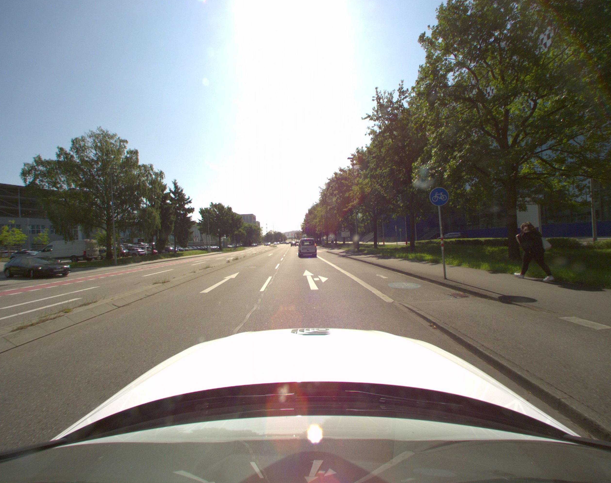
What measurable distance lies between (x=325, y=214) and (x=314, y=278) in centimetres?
4262

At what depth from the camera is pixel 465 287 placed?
622cm

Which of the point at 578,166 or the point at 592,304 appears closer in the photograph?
the point at 592,304

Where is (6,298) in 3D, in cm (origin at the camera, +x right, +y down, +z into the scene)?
(-1086, 202, 862)

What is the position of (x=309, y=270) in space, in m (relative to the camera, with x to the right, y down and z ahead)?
(0.21, 1.44, 11.81)

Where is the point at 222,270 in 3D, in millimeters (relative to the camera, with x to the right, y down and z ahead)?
(-4654, 1593, 13195)

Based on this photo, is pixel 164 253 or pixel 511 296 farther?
pixel 164 253

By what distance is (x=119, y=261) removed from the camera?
26820mm

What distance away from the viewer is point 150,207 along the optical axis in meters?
30.6

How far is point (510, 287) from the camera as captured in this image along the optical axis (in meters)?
5.88

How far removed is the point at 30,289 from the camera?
10540 mm

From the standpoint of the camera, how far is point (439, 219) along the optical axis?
5206 cm

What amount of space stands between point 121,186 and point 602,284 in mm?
35135

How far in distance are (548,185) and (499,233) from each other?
1138 inches

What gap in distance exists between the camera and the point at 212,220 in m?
65.9

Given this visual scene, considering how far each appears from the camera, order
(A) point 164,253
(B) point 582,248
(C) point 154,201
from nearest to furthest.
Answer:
(B) point 582,248 → (C) point 154,201 → (A) point 164,253

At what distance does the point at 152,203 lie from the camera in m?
31.2

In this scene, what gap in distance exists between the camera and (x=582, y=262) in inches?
401

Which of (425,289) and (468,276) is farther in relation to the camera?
(468,276)

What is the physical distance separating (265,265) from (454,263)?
33.8ft

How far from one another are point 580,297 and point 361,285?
4760 mm

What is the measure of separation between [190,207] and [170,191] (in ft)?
13.2

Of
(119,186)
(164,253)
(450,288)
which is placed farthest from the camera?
(164,253)
